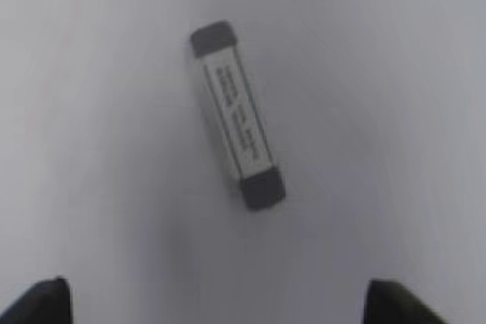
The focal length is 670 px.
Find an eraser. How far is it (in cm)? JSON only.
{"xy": [250, 162], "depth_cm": 23.5}
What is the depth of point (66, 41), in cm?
23.4
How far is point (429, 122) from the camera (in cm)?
25.0
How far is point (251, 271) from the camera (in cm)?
25.2
